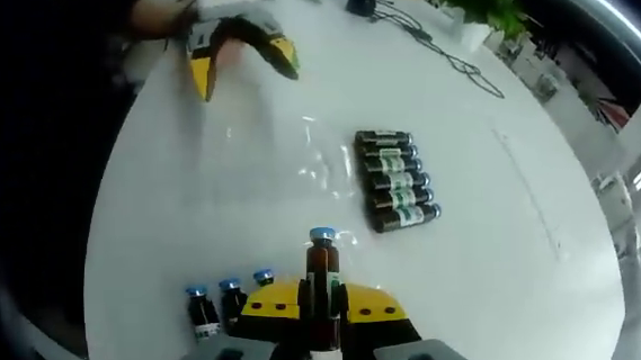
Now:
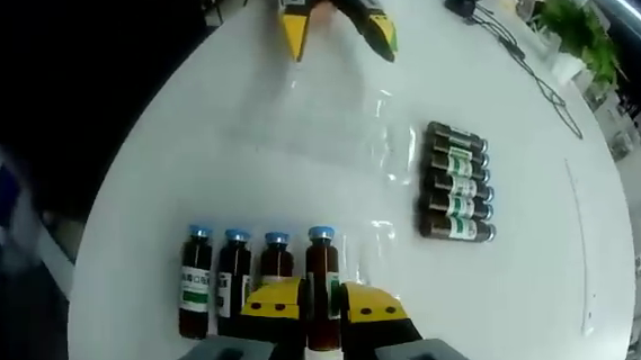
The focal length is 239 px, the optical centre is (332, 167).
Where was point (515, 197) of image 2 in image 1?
[450, 172]
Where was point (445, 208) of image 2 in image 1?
[390, 204]
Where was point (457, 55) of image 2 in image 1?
[366, 58]
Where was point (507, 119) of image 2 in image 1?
[425, 105]
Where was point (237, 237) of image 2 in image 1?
[230, 286]
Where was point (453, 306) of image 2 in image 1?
[427, 280]
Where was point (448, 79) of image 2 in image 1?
[363, 85]
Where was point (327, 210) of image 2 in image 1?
[294, 239]
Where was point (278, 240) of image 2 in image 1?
[266, 276]
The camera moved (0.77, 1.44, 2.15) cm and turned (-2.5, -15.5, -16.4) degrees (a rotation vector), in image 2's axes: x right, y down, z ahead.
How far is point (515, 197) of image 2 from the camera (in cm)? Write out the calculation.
In image 1: (450, 172)
Lens distortion: too large to triangulate
Estimated depth ~ 19.8 cm
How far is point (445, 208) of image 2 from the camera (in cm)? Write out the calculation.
In image 1: (390, 204)
Lens distortion: too large to triangulate
Estimated depth ~ 16.1 cm
